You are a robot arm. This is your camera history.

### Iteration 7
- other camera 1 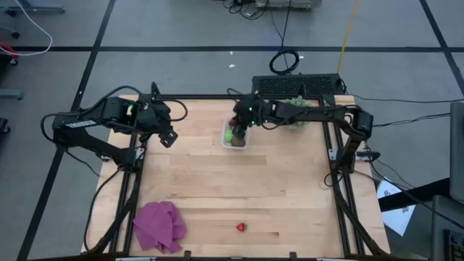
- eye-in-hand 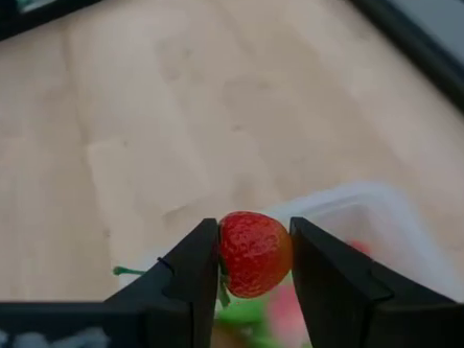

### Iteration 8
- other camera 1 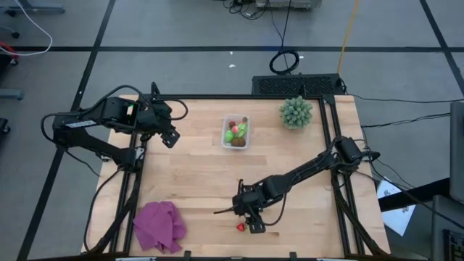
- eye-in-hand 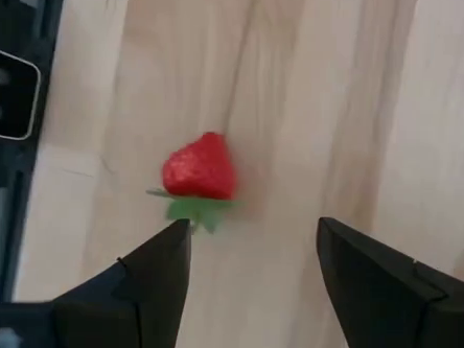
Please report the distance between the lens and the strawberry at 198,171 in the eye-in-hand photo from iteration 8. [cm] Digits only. 14.7
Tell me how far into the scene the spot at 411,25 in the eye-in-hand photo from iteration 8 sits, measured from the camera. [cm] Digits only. 14.5
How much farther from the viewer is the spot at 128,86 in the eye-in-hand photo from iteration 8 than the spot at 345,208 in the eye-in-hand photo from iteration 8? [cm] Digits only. 3.2
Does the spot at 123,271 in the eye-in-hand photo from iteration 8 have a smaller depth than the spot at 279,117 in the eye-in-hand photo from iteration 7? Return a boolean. true
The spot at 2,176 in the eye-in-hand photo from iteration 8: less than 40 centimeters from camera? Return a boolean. true
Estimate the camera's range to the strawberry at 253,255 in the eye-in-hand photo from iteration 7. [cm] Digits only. 9.5
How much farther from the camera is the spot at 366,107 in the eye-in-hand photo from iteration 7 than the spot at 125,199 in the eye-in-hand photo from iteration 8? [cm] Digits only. 11.1
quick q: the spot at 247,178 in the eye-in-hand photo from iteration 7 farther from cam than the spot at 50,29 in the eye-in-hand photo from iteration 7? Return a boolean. false
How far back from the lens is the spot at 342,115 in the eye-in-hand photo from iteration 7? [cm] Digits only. 29.1
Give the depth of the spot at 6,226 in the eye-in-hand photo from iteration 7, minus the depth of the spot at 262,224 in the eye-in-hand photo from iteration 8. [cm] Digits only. 12.4
